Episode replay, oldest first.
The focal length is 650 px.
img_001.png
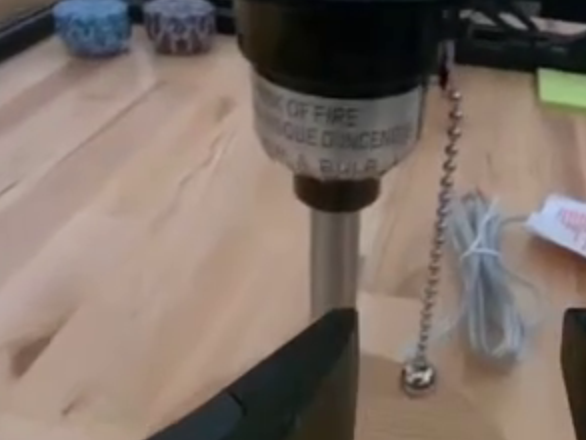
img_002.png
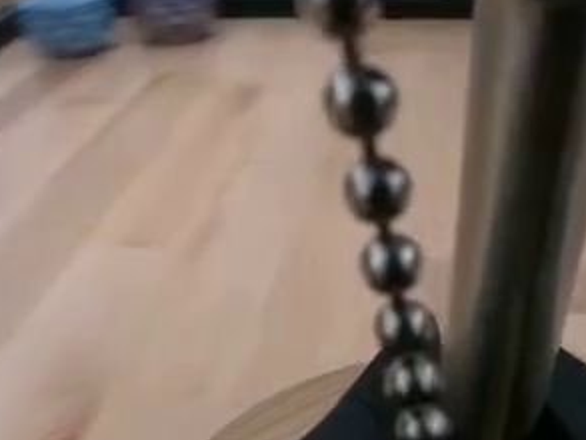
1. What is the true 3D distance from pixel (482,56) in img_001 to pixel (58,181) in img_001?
0.36 metres
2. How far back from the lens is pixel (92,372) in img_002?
0.22 metres
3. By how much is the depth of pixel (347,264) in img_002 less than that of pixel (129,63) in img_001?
0.33 metres
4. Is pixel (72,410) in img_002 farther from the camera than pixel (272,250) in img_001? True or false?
false
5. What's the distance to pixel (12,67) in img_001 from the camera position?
0.56 metres
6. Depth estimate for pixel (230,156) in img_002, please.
0.32 metres
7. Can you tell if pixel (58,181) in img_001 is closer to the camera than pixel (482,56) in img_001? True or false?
true
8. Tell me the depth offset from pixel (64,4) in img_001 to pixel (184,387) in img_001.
-0.29 metres
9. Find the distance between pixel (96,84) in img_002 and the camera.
0.39 metres
